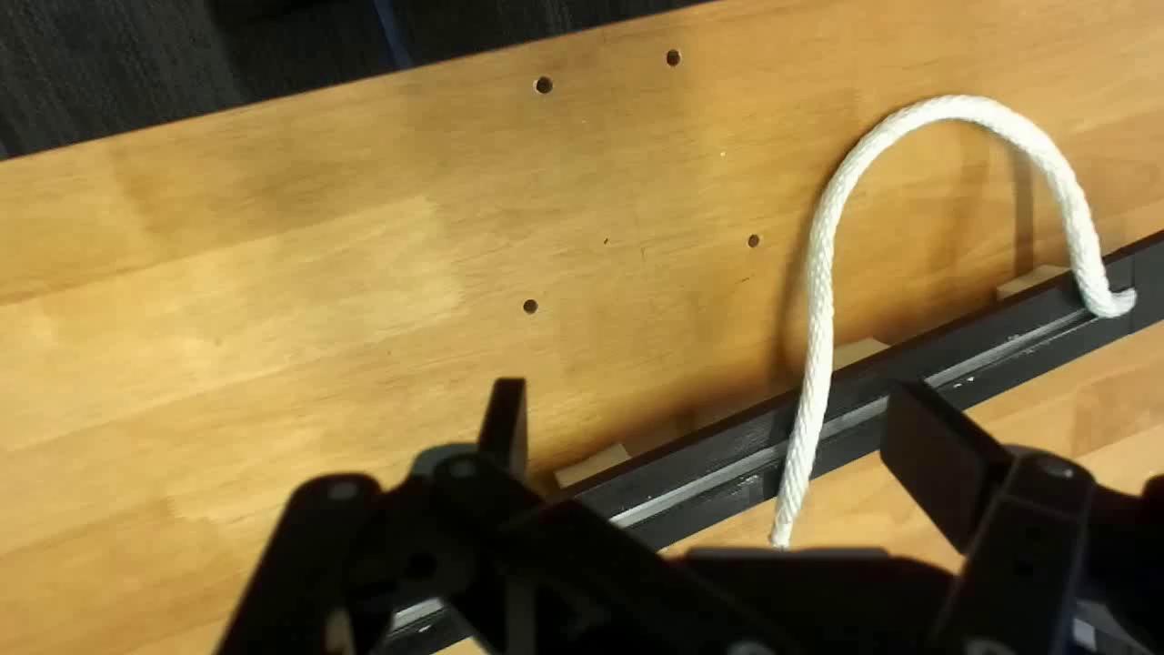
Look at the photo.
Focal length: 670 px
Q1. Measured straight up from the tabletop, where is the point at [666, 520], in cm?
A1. Its height is 5.6 cm.

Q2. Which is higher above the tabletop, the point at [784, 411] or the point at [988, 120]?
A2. It's the point at [784, 411].

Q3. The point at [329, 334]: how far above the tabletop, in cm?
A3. Its height is 0.0 cm.

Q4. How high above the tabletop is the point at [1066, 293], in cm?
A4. It's 5.3 cm up.

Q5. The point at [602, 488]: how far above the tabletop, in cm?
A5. It's 5.7 cm up.

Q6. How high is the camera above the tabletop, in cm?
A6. The camera is at 40.5 cm.

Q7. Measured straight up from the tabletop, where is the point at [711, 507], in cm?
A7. Its height is 5.6 cm.

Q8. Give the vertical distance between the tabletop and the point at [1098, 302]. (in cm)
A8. It's 6.5 cm up.

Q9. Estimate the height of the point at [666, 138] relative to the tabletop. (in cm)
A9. Its height is 0.0 cm.

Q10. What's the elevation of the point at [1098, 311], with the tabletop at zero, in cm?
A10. Its height is 6.3 cm.

